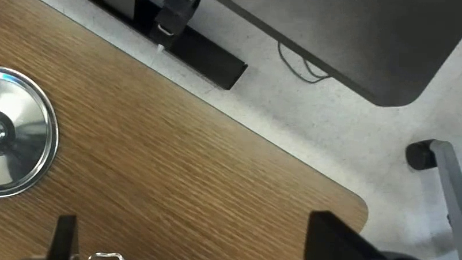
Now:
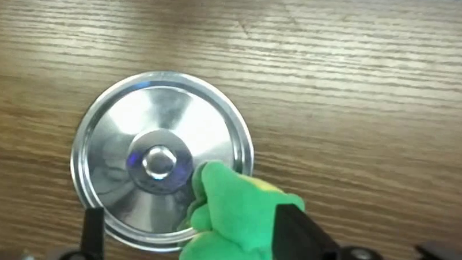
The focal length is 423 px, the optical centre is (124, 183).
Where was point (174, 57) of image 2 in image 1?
[35, 71]
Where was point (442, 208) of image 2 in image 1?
[160, 240]
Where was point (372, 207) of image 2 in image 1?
[120, 223]
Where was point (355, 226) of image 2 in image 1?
[106, 230]
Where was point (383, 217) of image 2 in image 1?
[125, 232]
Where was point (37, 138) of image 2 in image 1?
out of view
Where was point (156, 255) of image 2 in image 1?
out of view
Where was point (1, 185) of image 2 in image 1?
out of view
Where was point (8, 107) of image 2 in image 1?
out of view
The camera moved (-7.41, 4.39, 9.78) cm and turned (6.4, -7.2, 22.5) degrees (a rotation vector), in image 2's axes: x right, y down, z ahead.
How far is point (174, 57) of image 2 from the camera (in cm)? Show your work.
Same point in image 1: (35, 71)
Lens distortion: small
Corrected for the turn = (35, 71) rotated by (-6.4, 7.2, -22.5) degrees = (64, 152)
Parallax in x = 64 - 174 = -110 px
Pixels from centre = 64 - 124 = -60 px
Depth = (focal length * move right - pixels from centre * move ahead) / parallax = (423 * (-7.41) - (-60) * 9.78) / (-110) = (-3134.43 - (-586.8)) / (-110) = -2547.63 / (-110) = 23.2 cm
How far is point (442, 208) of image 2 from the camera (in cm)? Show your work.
Same point in image 1: (160, 240)
Lens distortion: small
Corrected for the turn = (160, 240) rotated by (-6.4, 7.2, -22.5) degrees = (244, 260)
Parallax in x = 244 - 442 = -198 px
Pixels from centre = 244 - 124 = 120 px
Depth = (focal length * move right - pixels from centre * move ahead) / parallax = (423 * (-7.41) - 120 * 9.78) / (-198) = (-3134.43 - 1173.6) / (-198) = -4308.03 / (-198) = 21.8 cm
